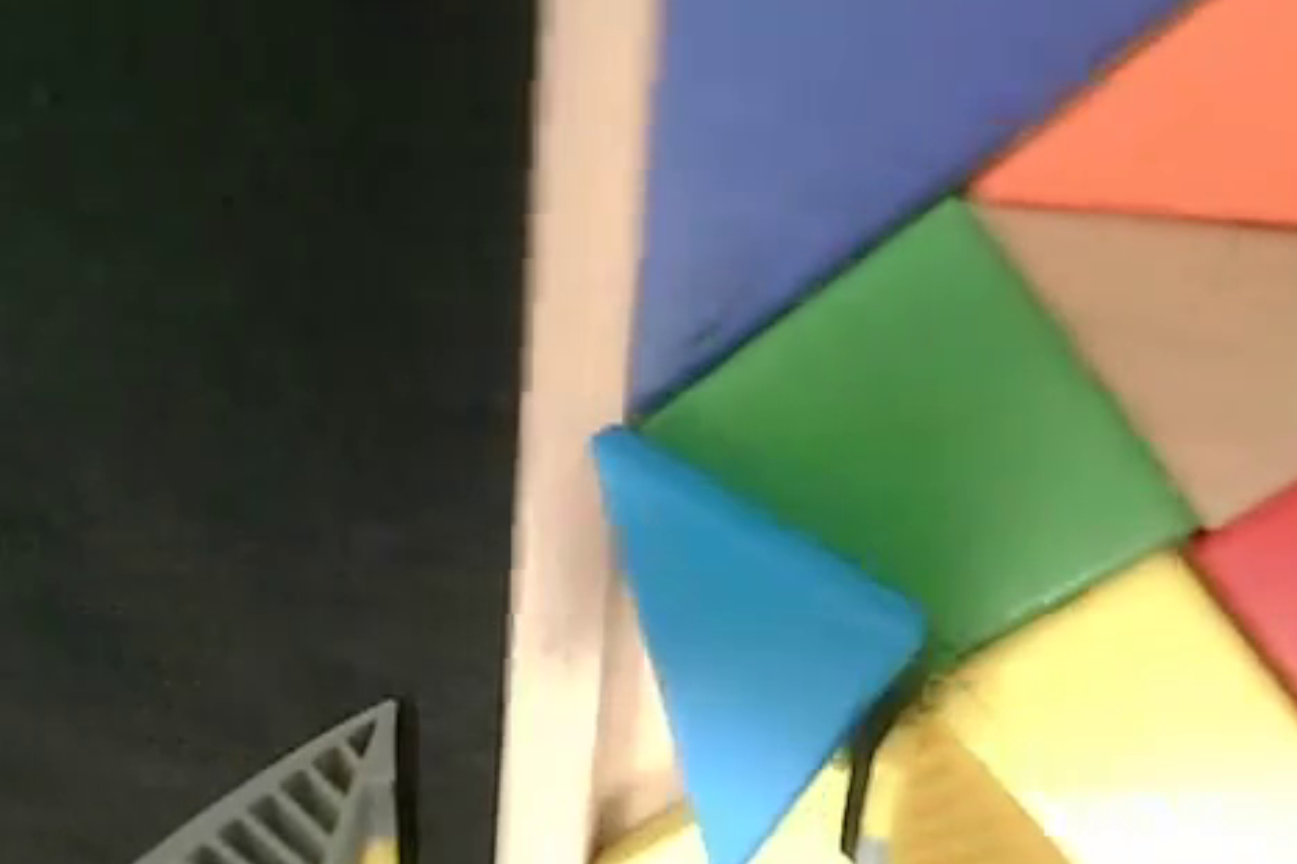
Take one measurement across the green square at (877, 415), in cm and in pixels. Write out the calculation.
True size ≈ 3.9 cm
Endpoints: (796, 306), (1028, 618)
Size in pixels = √((1028 - 796)² + (618 - 306)²) = 389 px
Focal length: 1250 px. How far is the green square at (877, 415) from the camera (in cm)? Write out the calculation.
Depth = focal length × true size / size in pixels = 1250 × 3.9 / 389 = 12.5 cm
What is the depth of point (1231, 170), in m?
0.111
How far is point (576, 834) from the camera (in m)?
0.161
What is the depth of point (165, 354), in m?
0.165
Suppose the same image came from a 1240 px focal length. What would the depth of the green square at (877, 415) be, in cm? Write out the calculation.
Depth = focal length × true size / size in pixels = 1240 × 3.9 / 389 = 12.4 cm
